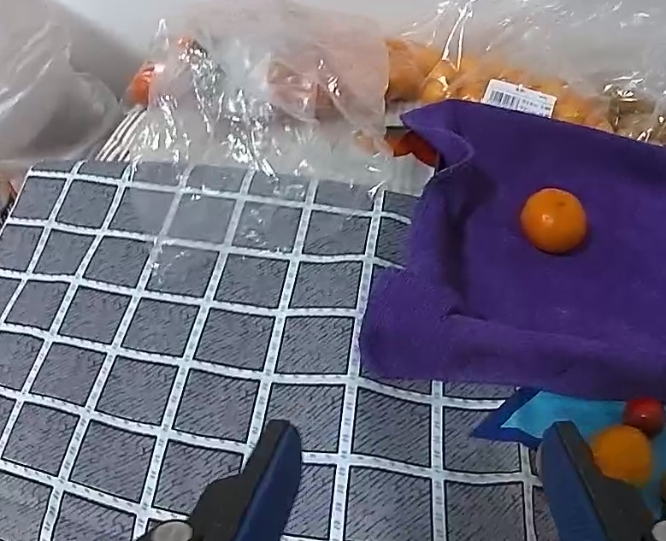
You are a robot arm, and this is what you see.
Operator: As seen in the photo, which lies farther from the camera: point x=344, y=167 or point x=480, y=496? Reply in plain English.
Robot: Point x=344, y=167 is deeper.
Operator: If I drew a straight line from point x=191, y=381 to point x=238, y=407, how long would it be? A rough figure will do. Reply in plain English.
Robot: The distance is about 1 inch.
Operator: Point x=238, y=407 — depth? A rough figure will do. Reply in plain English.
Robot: 10 inches or so.
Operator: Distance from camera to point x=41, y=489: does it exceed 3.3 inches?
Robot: Yes
